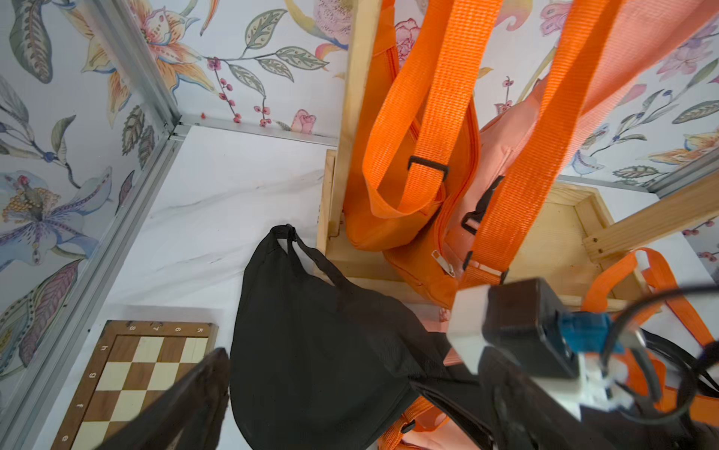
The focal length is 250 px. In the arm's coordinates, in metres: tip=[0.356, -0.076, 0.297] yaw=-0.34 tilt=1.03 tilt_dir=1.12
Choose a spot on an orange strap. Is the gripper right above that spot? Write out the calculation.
Orange strap: at (455, 33)
Spot straight below the gripper: (322, 378)
Gap right in the picture ≈ 0.047 m
Gap up in the picture ≈ 0.144 m
Picture right, in the arm's axes = (cos(yaw), sin(yaw)) = (cos(-0.34), sin(-0.34)) = (0.943, -0.333)
Picture up, in the arm's axes = (-sin(yaw), cos(yaw)) = (0.333, 0.943)
Move = gap right · picture right + gap up · picture up = 0.047 · (0.943, -0.333) + 0.144 · (0.333, 0.943) = (0.092, 0.120) m
New position = tip + move = (0.356, -0.076) + (0.092, 0.120) = (0.448, 0.044) m
Distance to move = √(0.092² + 0.120²) = 0.151 m
Lined up (within 0.02 m)? 0.151 ≥ 0.02, so no
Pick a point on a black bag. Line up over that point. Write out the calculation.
Black bag: at (333, 347)
Spot straight below the gripper: (322, 378)
Gap right in the picture ≈ 0.011 m
Gap up in the picture ≈ 0.030 m
Picture right, in the arm's axes = (cos(yaw), sin(yaw)) = (cos(-0.34), sin(-0.34)) = (0.943, -0.333)
Picture up, in the arm's axes = (-sin(yaw), cos(yaw)) = (0.333, 0.943)
Move = gap right · picture right + gap up · picture up = 0.011 · (0.943, -0.333) + 0.030 · (0.333, 0.943) = (0.020, 0.025) m
New position = tip + move = (0.356, -0.076) + (0.020, 0.025) = (0.376, -0.051) m
Distance to move = √(0.020² + 0.025²) = 0.032 m
Lined up before the move (within 0.02 m)? 0.032 ≥ 0.02, so no
